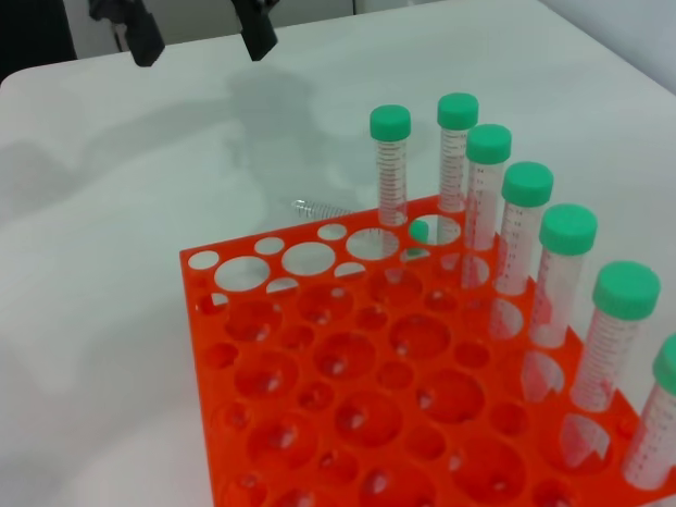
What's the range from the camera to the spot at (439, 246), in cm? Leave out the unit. 36.6
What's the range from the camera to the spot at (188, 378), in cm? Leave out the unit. 38.0
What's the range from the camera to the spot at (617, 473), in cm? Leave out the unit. 25.5
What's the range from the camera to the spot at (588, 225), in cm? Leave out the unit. 26.2
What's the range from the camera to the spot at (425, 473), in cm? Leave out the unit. 26.3
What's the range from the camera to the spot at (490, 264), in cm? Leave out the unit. 34.8
